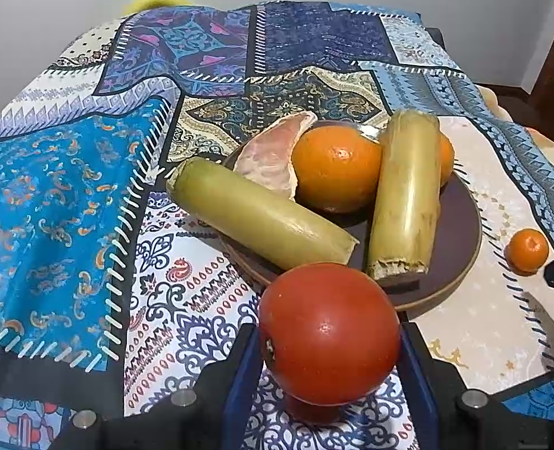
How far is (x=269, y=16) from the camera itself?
506 mm

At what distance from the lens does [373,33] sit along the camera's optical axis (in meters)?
0.48

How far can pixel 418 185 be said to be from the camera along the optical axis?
18.4 centimetres

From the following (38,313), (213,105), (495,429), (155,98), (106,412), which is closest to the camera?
(495,429)

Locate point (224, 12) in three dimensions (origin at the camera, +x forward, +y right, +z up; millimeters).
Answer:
(493, -99, 346)

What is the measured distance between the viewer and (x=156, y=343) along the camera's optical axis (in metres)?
0.18

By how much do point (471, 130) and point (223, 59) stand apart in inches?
12.93

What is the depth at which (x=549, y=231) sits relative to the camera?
0.804 ft

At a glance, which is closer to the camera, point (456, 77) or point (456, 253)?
point (456, 253)

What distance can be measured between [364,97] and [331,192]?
210 millimetres

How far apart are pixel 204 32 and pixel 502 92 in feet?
6.74

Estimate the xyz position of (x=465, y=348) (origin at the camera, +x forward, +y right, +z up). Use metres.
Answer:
(0.177, 0.112, -0.074)

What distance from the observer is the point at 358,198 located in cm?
22.0

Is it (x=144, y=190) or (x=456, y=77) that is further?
(x=456, y=77)

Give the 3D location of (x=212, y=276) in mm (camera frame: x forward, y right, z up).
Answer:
(209, -39, -31)

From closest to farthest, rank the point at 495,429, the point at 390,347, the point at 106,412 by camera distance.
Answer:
the point at 495,429 < the point at 390,347 < the point at 106,412

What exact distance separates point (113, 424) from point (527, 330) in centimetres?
24.3

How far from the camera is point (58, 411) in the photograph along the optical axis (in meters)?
0.14

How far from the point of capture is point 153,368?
0.17m

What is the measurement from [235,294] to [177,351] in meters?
0.05

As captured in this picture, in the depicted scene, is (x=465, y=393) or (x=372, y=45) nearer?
(x=465, y=393)

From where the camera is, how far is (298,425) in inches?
6.09

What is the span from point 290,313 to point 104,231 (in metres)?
0.17
